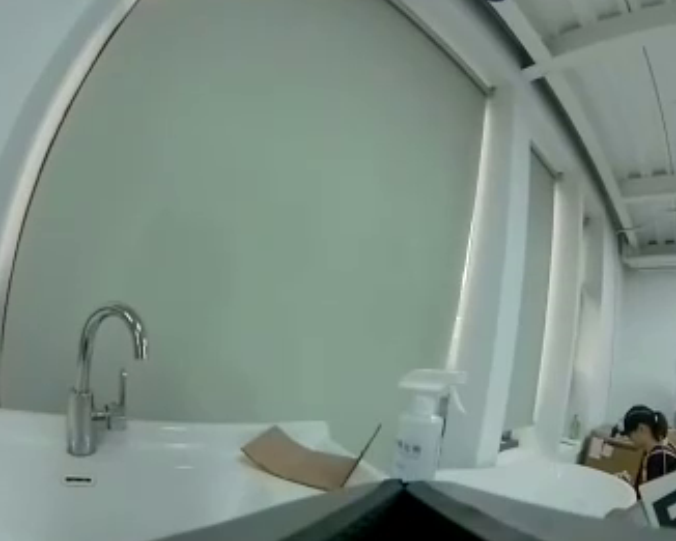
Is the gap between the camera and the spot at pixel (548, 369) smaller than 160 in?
Yes.

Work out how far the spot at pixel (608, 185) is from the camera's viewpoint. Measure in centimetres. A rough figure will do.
Roughly 220 cm.

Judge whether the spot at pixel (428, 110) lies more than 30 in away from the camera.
Yes.

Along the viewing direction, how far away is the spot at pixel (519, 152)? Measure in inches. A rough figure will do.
Roughly 60 in.

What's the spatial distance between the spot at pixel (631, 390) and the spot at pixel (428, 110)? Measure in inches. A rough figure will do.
Roughly 138 in.

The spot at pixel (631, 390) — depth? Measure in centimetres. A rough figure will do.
Roughly 224 cm.

